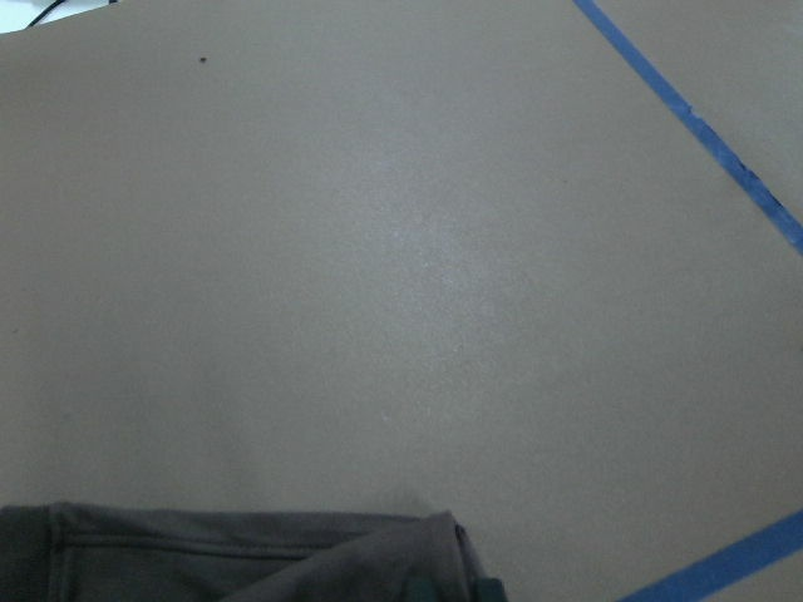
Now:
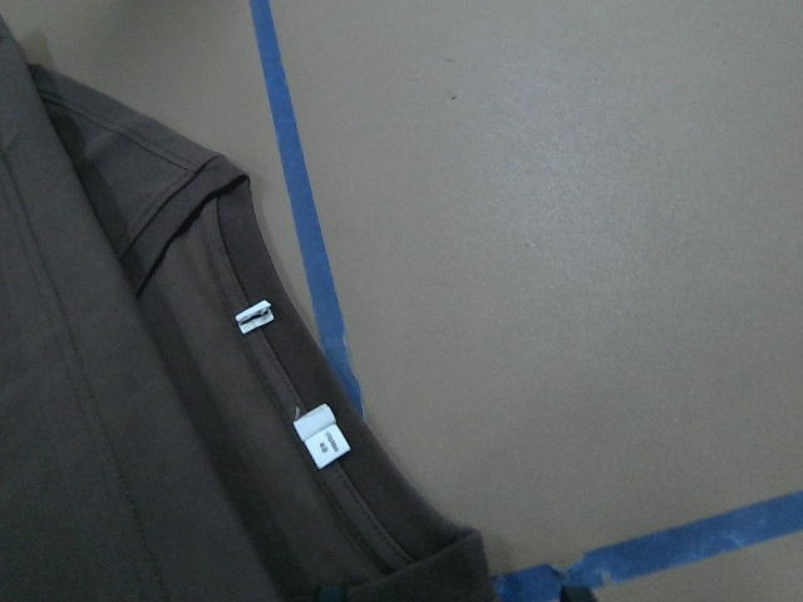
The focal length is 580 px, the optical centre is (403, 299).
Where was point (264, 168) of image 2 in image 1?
out of view
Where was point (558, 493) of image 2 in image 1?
out of view
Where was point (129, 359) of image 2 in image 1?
out of view
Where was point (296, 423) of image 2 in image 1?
out of view
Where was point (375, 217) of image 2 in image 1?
out of view
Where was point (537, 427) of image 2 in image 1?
out of view
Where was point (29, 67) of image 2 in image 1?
out of view
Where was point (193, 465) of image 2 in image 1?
out of view
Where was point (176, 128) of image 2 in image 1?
out of view
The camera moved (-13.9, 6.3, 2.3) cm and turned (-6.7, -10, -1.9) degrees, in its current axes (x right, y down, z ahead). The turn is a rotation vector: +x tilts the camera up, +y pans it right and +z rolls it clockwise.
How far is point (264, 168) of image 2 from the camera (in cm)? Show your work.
Match in image 1: out of view, so can't triangulate
Estimated depth ≈ 25.3 cm
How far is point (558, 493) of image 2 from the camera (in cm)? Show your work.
Match in image 1: out of view, so can't triangulate
Estimated depth ≈ 18.0 cm
